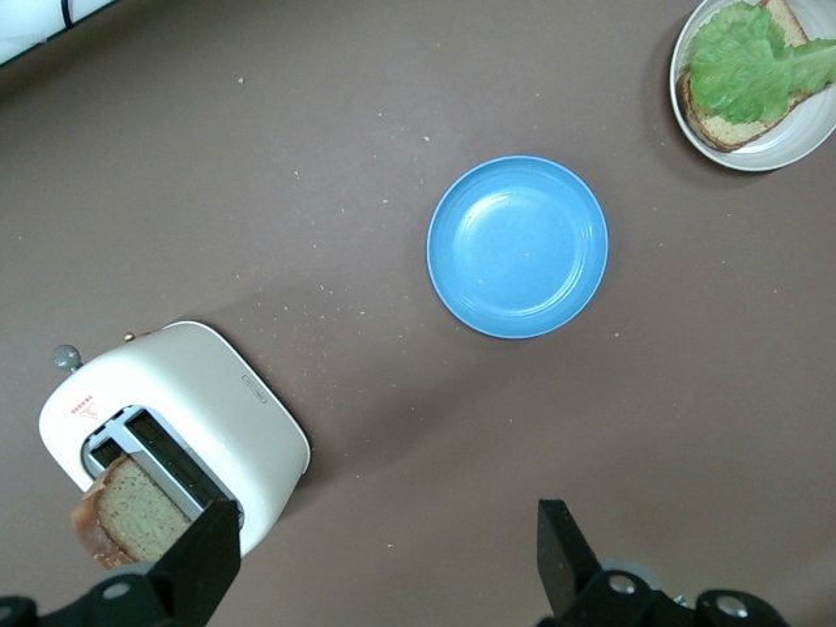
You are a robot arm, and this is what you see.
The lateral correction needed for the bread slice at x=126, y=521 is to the left.
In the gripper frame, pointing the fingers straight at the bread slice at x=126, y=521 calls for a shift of 23 cm left and 12 cm down.
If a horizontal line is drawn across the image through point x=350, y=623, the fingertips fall above it.
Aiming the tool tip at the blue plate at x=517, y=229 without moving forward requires 12 cm right and 13 cm up.
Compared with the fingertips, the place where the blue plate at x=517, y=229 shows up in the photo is higher.
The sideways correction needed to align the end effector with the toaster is 21 cm left.
